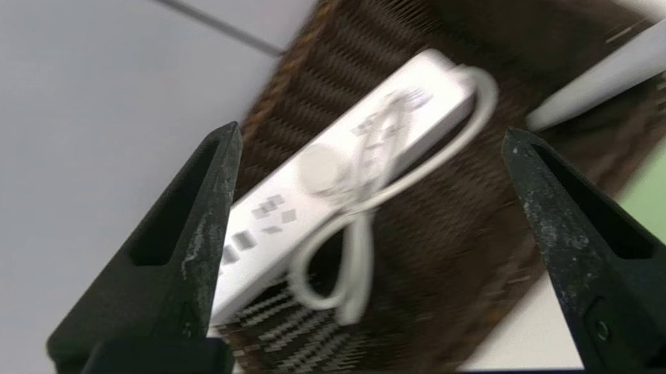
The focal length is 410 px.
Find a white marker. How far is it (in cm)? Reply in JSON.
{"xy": [628, 69], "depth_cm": 16.8}
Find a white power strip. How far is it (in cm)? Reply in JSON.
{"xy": [330, 170], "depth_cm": 26.0}
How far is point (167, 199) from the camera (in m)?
0.09
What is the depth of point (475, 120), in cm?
28.7
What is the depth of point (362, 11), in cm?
27.7
